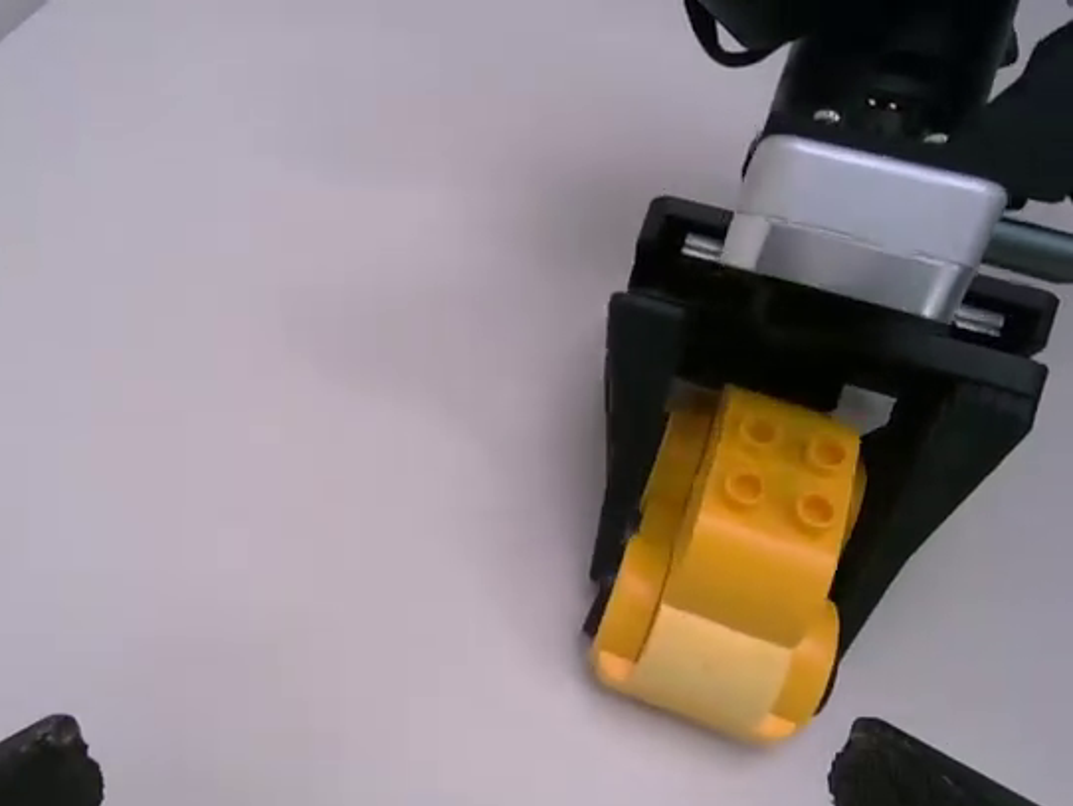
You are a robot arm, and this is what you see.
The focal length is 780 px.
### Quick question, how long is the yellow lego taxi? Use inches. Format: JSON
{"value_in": 3.3}

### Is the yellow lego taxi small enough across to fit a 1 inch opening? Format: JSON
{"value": false}

